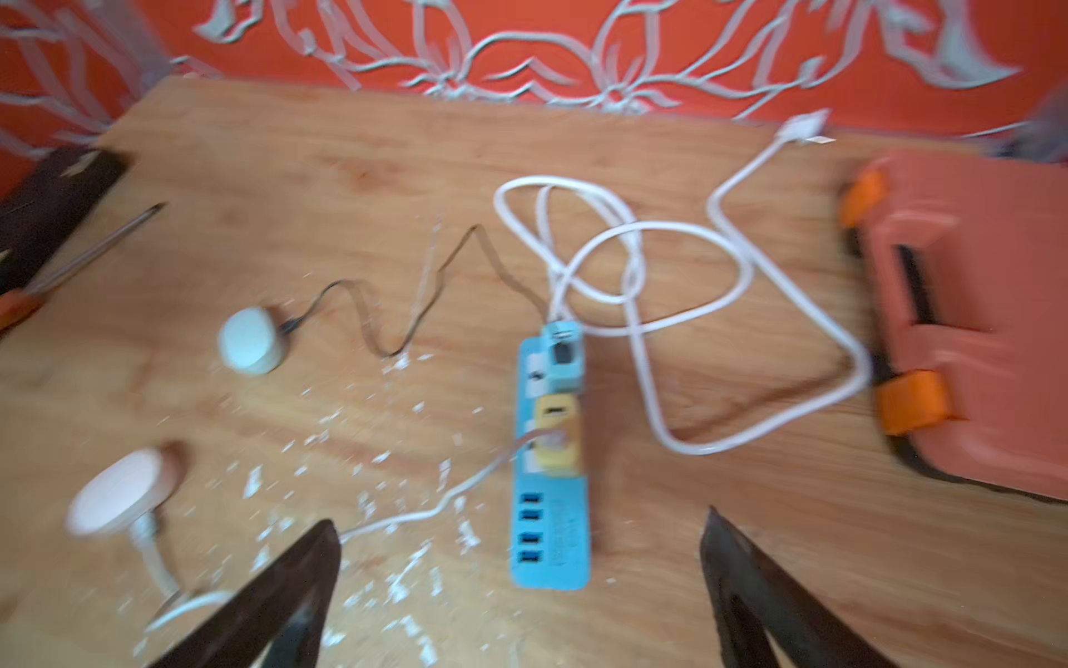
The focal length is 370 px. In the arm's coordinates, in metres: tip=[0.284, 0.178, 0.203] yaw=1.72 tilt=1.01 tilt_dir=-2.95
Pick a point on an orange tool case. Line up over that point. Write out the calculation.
Orange tool case: pixel (954, 226)
Going straight down, the gripper lands at: (542, 557)
Gap right in the picture ≈ 0.331 m
Gap up in the picture ≈ 0.211 m
Picture right, in the arm's axes = (cos(yaw), sin(yaw)) = (cos(1.72), sin(1.72)) = (-0.149, 0.989)
Picture up, in the arm's axes = (-sin(yaw), cos(yaw)) = (-0.989, -0.149)
Move = gap right · picture right + gap up · picture up = 0.331 · (-0.149, 0.989) + 0.211 · (-0.989, -0.149) = (-0.258, 0.296) m
Goal = tip + move = (0.284, 0.178) + (-0.258, 0.296) = (0.026, 0.474) m
Length of the move = √((-0.258)² + 0.296²) = 0.393 m
Lined up before the move (within 0.02 m)? 0.393 ≥ 0.02, so no
